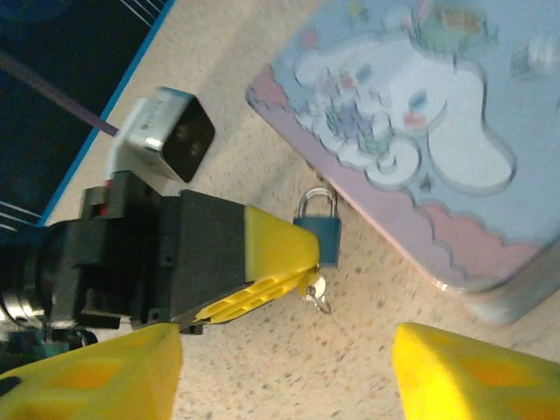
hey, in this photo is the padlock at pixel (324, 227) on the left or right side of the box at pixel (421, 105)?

Left

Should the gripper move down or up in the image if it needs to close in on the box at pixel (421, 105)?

Up

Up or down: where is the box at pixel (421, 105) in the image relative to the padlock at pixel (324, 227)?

Up

